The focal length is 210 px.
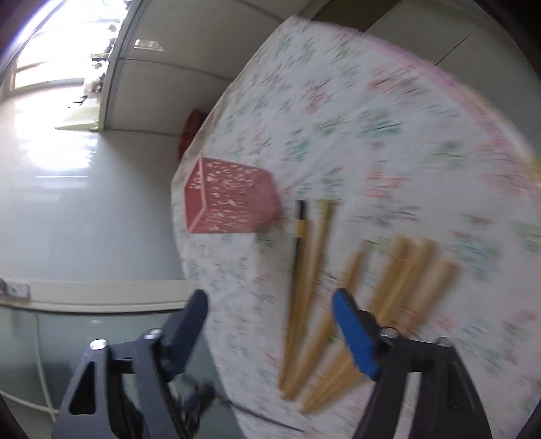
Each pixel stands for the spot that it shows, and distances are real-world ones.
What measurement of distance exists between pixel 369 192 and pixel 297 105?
16.0 centimetres

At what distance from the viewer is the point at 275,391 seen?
0.26 m

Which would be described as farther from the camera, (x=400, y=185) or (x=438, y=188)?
(x=400, y=185)

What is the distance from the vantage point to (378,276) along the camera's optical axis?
159mm

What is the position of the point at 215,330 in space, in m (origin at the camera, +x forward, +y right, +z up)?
(0.444, -0.133, -0.220)

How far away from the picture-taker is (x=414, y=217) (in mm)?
134

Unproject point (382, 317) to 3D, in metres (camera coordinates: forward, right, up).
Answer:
(0.147, 0.092, -0.067)

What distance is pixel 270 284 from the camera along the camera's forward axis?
283mm

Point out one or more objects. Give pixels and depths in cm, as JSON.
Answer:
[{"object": "pink holder", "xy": [230, 199], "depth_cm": 21.1}, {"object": "wooden chopsticks", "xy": [399, 270], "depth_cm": 14.2}, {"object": "black chopstick", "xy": [299, 243], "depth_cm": 23.2}]

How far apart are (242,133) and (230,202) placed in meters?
0.20

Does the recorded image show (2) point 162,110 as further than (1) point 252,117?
Yes

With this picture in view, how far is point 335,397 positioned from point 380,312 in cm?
12.2

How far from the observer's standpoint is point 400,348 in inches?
2.46

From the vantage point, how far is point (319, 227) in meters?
0.21

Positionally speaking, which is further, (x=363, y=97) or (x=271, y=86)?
(x=271, y=86)

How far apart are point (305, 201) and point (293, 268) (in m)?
0.08

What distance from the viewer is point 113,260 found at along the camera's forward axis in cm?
51.5

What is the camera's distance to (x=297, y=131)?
0.24 metres
